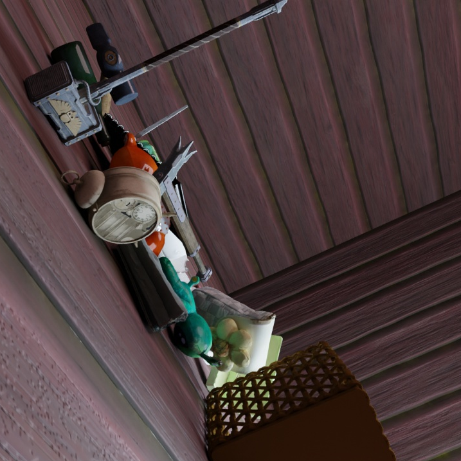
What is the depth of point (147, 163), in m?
0.86
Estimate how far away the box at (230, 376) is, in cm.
110.2
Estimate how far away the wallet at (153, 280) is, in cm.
78.6
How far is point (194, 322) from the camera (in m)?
0.88
